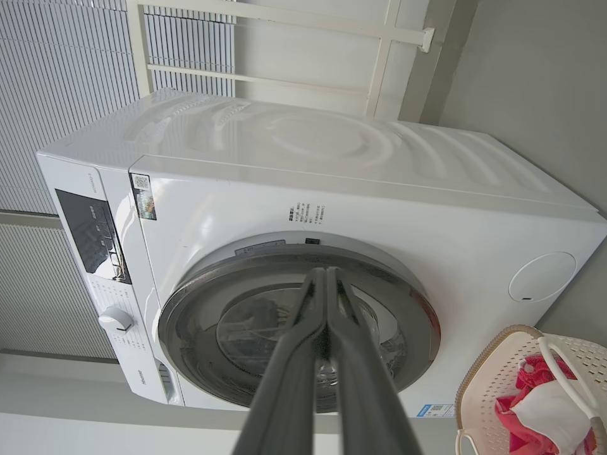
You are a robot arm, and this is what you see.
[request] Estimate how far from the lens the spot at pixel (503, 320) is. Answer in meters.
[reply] ~0.501 meters
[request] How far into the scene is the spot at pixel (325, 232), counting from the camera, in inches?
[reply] ~16.1 inches
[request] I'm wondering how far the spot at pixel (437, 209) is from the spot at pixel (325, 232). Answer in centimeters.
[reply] ~14.3 centimeters
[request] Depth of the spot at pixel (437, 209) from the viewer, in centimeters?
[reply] ~38.4 centimeters
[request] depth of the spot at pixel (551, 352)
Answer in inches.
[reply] ~14.3 inches
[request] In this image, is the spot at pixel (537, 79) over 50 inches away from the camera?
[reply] No
